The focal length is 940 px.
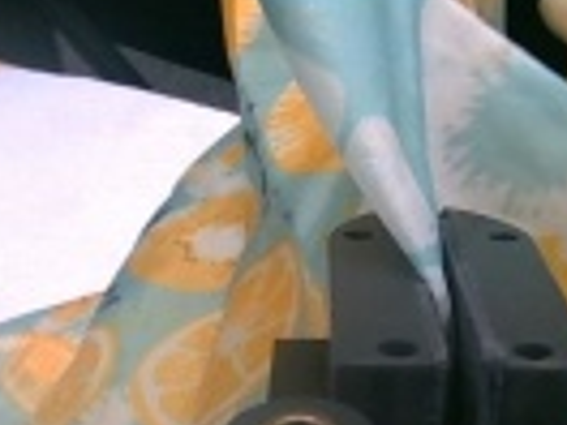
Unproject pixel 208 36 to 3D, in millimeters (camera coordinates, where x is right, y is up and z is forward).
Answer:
(-107, 258, 1441)

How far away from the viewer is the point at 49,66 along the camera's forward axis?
64.02 inches

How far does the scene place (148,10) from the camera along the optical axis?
1.482 metres

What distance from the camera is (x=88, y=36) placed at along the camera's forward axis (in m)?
1.519

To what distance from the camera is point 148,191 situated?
464 mm

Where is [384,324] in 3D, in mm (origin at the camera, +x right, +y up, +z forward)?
(10, -11, 89)

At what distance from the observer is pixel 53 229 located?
0.444 meters

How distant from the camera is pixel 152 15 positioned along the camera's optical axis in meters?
1.479

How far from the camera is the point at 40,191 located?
0.470 meters

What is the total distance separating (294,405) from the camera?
7.7 cm

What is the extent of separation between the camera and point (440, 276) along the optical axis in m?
0.102
